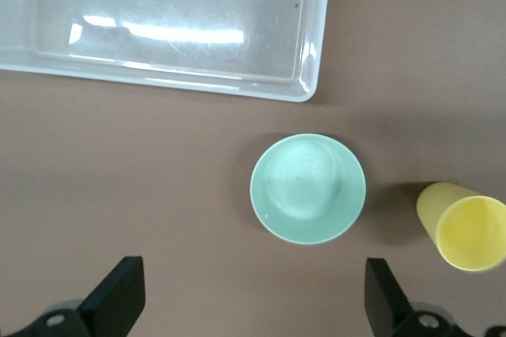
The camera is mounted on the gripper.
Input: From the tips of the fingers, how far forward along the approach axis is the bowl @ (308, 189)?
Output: Approximately 27 cm.
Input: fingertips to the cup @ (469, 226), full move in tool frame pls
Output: 22 cm right, 5 cm down, 23 cm forward.
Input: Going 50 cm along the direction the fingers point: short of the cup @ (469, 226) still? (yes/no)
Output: No.
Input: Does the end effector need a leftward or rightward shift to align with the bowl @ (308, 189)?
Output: Right.
